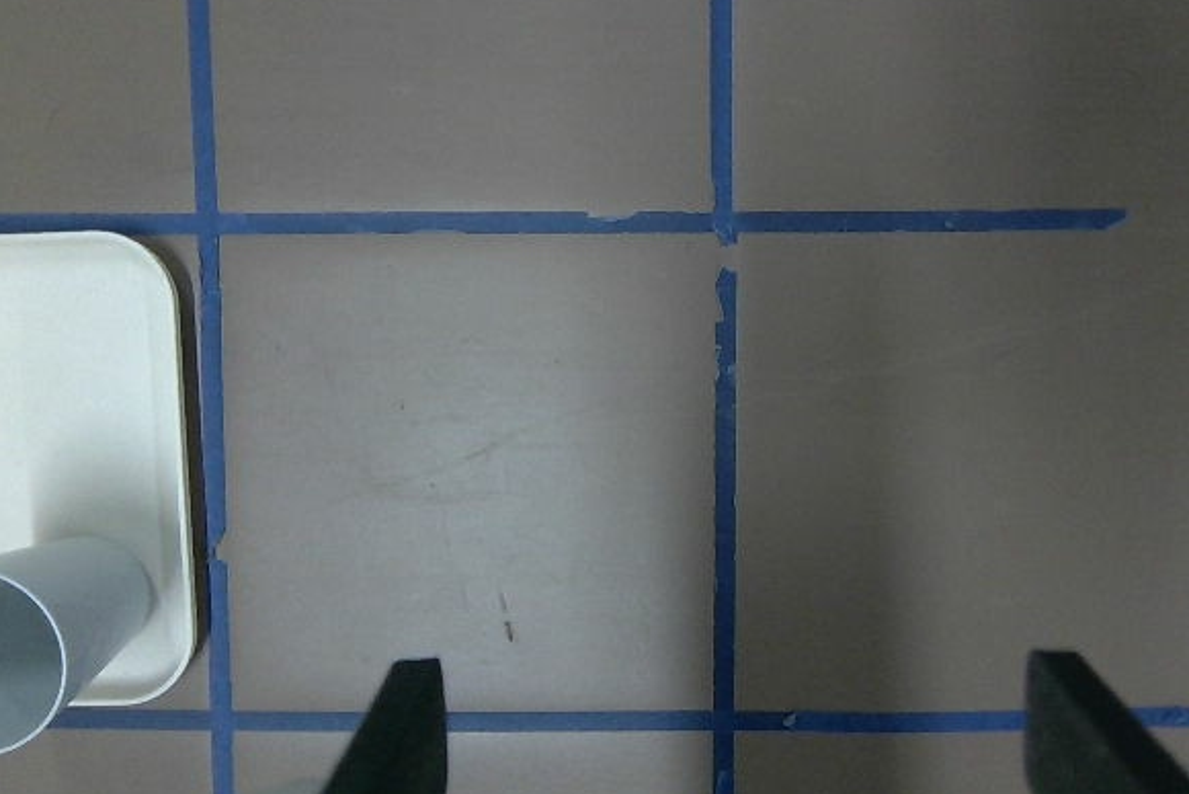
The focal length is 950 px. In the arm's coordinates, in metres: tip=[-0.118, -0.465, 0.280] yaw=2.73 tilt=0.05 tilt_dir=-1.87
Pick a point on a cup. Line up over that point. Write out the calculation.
Cup: at (72, 598)
Spot straight below the gripper: (685, 418)
Error right in the picture ≈ -0.254 m
Error up in the picture ≈ -0.062 m
Picture right, in the arm's axes = (cos(yaw), sin(yaw)) = (cos(2.73), sin(2.73)) = (-0.916, 0.400)
Picture up, in the arm's axes = (-sin(yaw), cos(yaw)) = (-0.400, -0.916)
Move = error right × picture right + error up × picture up = -0.254 × (-0.916, 0.400) + (-0.062) × (-0.400, -0.916) = (0.257, -0.045) m
New position = tip + move = (-0.118, -0.465) + (0.257, -0.045) = (0.139, -0.510) m
Length of the move = √(0.257² + (-0.045)²) = 0.261 m
Lined up to begin with (within 0.02 m)? 0.261 ≥ 0.02, so no
